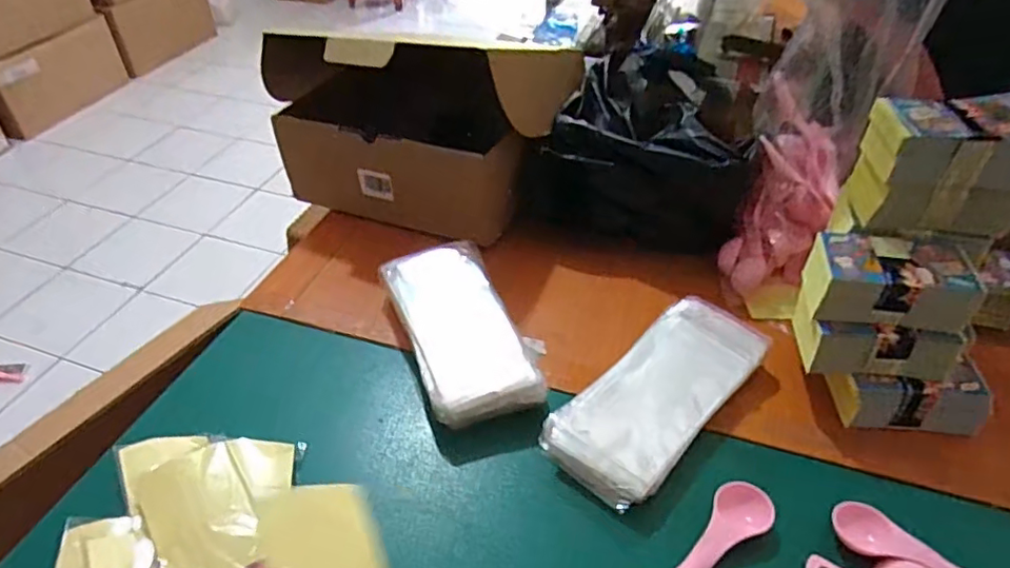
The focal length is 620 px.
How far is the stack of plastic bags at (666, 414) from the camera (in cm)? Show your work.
Endpoints: (720, 308), (577, 482)
Real size ≈ 17.4 cm
Apparent size = √((720 - 577)² + (482 - 308)²) = 225 px
Depth = focal length × real size / apparent size = 620 × 17.4 / 225 = 47.9 cm
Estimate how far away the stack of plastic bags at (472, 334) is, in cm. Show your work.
Endpoints: (433, 247), (497, 416)
Real size ≈ 15.6 cm
Apparent size = √((497 - 433)² + (416 - 247)²) = 181 px
Depth = focal length × real size / apparent size = 620 × 15.6 / 181 = 53.4 cm
